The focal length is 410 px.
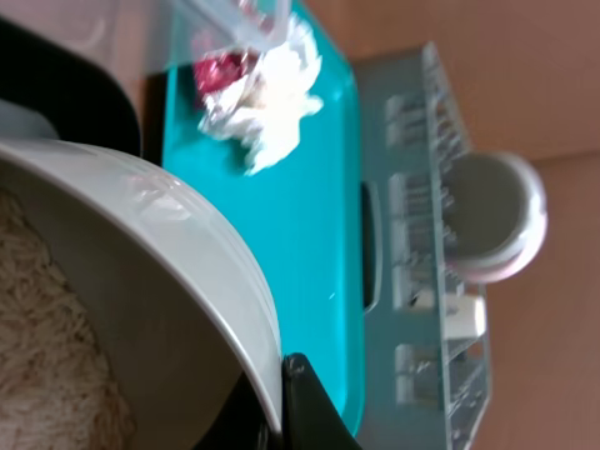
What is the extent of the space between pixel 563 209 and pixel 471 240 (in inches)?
23.94

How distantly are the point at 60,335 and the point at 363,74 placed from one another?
0.48 meters

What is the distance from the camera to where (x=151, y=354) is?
0.369 feet

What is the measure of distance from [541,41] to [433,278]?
481 mm

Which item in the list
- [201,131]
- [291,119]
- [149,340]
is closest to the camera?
[149,340]

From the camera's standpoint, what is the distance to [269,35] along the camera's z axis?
0.16m

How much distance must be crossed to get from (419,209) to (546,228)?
0.80 meters

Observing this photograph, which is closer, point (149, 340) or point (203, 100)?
point (149, 340)

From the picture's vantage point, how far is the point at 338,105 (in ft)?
1.57

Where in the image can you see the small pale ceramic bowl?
(171, 251)

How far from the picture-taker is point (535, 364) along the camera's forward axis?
1026 mm

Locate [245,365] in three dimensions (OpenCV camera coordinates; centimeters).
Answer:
(-0.9, 2.3, 6.6)

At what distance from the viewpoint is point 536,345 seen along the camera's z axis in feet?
3.39

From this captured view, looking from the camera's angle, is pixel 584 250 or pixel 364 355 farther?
pixel 584 250

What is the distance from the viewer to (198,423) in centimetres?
11.1

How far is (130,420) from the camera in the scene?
0.12 meters

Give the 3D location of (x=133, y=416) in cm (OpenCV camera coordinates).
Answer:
(-4.9, 5.7, 11.6)

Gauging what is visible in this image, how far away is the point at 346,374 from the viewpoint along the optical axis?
0.44 meters
